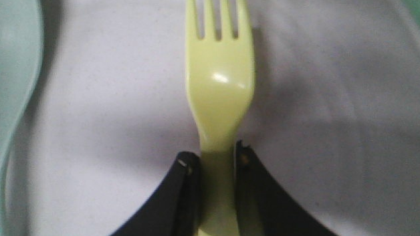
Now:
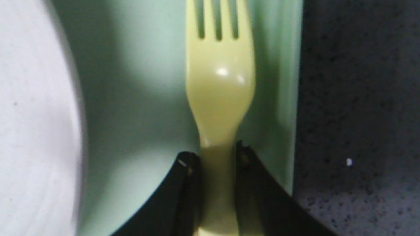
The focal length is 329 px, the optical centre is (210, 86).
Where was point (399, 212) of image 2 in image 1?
out of view
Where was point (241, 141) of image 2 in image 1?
moved
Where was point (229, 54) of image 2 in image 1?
moved
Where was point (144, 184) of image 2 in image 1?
out of view
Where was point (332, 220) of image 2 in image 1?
out of view
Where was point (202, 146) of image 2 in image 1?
moved
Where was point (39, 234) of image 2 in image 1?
out of view
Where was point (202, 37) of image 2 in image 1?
moved
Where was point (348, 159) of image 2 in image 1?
out of view
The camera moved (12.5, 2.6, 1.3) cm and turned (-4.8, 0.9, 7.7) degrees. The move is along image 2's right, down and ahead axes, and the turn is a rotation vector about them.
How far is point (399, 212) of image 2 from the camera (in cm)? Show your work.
In image 1: out of view, so can't triangulate
Depth by eye ≈ 13.8 cm
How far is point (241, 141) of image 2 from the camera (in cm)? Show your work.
In image 1: it moved, so can't triangulate
Depth by eye ≈ 13.0 cm
